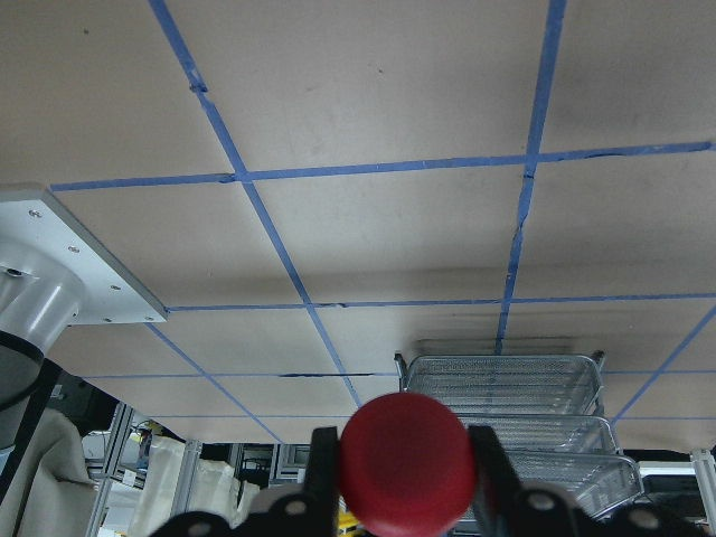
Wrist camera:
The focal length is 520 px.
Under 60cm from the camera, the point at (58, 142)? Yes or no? Yes.
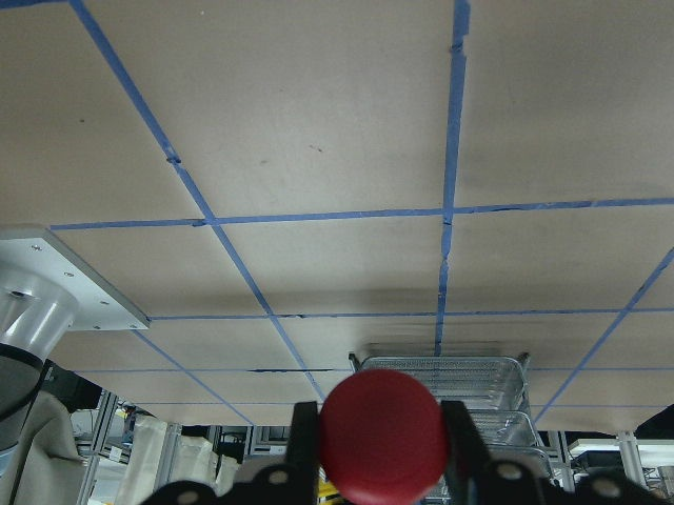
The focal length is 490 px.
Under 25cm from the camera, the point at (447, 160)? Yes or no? No.
